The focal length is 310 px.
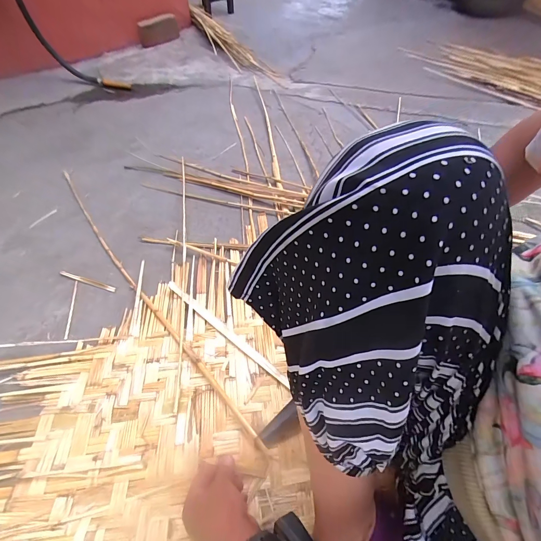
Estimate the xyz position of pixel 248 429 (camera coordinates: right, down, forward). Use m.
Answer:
(-0.034, 0.247, 0.486)

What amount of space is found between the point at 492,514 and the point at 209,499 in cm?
27.9

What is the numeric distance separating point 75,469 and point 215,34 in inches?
78.04

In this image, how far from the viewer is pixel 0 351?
1.906 ft

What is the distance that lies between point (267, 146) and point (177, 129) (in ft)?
1.08

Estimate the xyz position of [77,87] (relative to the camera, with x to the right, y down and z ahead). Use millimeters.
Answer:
(-889, -843, 1438)

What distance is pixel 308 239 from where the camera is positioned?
180 millimetres

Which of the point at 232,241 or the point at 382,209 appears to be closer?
the point at 382,209

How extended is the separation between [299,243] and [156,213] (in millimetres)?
767

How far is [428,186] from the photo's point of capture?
5.73 inches

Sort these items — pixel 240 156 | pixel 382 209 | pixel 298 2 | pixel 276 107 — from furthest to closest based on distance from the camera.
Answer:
pixel 298 2 > pixel 276 107 > pixel 240 156 > pixel 382 209

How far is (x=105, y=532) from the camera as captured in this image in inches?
16.13

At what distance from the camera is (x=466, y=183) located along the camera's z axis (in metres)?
0.14

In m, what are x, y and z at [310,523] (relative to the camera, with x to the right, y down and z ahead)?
(0.053, 0.338, 0.418)

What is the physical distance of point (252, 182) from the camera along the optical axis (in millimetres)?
945

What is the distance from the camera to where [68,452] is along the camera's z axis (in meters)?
0.47

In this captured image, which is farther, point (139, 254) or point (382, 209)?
point (139, 254)

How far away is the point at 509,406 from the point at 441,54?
6.096 ft

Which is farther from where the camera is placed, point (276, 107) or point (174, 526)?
point (276, 107)

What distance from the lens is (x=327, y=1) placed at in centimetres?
223.5

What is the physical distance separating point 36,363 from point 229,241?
455mm

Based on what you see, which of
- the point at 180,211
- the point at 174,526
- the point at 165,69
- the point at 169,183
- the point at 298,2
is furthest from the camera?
the point at 298,2

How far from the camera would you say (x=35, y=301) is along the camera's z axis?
0.68 m
